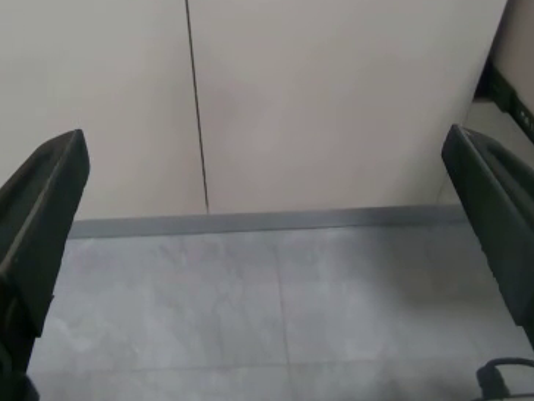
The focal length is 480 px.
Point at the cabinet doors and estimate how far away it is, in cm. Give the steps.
Pixel: (204, 43)
Edge pixels: (192, 54), (486, 54)
Apparent span = 486 - 192 = 294 px
Actual span ≈ 39.7 cm
Depth = focal length · actual span / apparent span = 480 · 39.7 / 294 = 64.8 cm
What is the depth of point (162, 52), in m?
0.615
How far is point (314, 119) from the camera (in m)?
0.705
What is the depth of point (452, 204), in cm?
90.2
